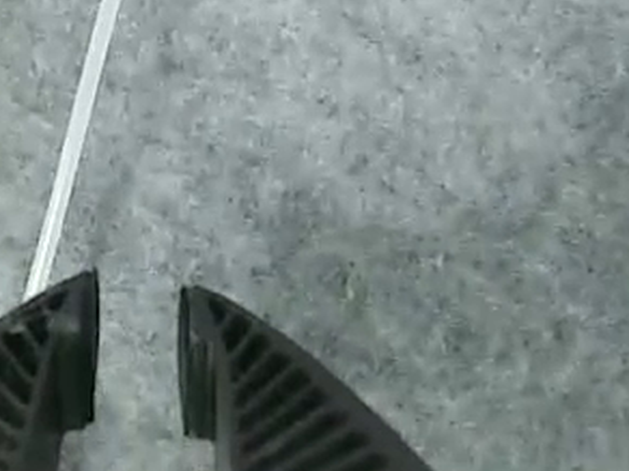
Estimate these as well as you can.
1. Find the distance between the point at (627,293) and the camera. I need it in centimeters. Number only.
19
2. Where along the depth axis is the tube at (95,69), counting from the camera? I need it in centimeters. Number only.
18
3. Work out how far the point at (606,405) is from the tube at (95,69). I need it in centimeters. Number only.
11
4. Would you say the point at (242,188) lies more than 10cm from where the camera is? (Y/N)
Y
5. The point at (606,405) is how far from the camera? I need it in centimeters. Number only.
19
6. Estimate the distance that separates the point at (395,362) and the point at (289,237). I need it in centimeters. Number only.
3
